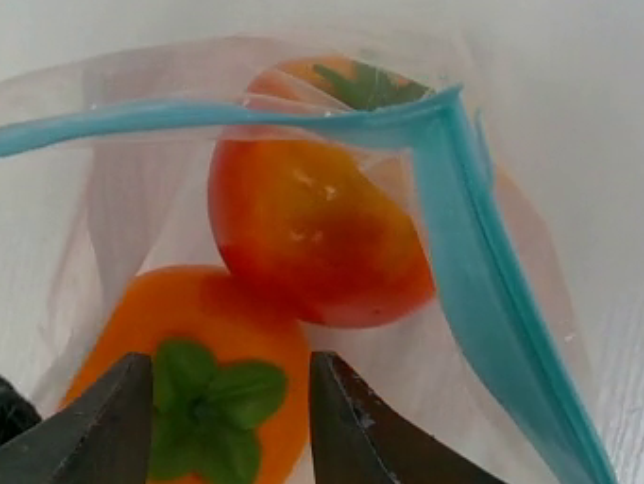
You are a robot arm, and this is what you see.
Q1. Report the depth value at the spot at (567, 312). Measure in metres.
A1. 0.248 metres

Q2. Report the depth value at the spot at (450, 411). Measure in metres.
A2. 0.251 metres

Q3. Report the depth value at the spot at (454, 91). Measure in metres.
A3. 0.251 metres

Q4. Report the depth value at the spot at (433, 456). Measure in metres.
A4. 0.094 metres

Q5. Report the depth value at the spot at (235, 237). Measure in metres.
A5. 0.203 metres

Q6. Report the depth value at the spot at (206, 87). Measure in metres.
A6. 0.272 metres

